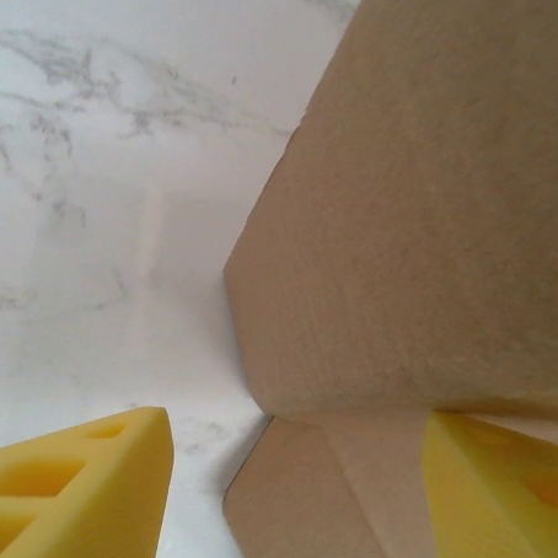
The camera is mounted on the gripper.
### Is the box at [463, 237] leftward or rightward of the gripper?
Right

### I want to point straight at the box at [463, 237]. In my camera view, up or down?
Up

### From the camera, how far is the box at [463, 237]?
7.0 centimetres

